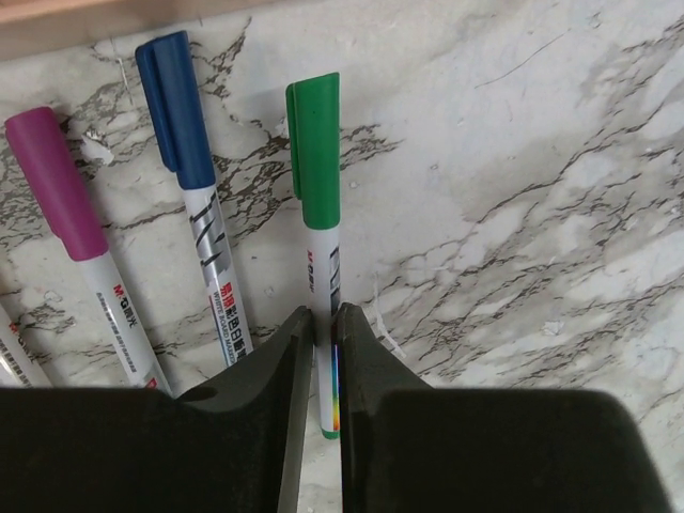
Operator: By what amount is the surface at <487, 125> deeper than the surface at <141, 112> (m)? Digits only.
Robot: 0.027
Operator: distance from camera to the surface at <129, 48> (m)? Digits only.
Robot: 0.114
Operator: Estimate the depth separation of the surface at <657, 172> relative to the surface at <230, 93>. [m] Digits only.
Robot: 0.048
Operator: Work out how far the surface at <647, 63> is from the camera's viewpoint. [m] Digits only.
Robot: 0.152
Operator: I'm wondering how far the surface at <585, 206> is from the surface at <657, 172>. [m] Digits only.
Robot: 0.035
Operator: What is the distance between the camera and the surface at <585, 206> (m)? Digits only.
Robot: 0.170
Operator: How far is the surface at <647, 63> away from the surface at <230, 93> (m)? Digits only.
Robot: 0.149
